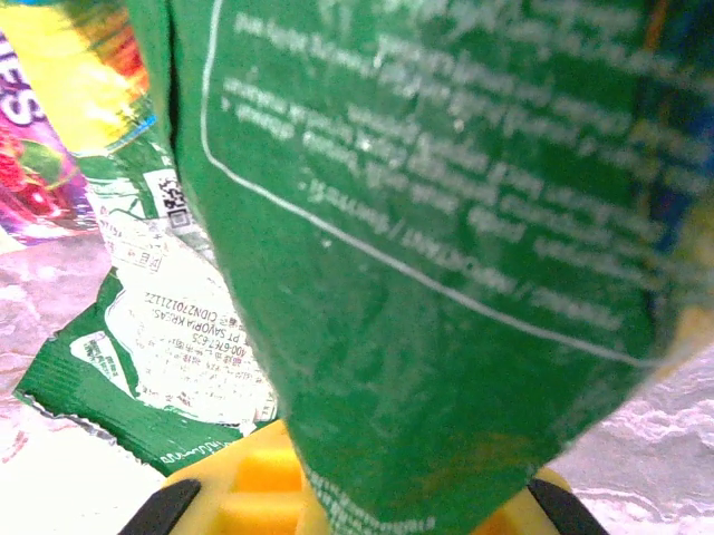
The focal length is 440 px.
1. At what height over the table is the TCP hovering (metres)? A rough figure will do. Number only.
0.06
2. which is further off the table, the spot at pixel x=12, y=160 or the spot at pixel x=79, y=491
spot at pixel x=12, y=160
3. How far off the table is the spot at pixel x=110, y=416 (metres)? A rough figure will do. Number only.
0.05
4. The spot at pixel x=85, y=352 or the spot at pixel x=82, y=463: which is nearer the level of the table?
spot at pixel x=82, y=463
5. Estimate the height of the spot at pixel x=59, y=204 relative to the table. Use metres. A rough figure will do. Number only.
0.02
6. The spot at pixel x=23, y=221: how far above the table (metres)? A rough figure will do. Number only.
0.02
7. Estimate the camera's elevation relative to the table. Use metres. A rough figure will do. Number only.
0.14
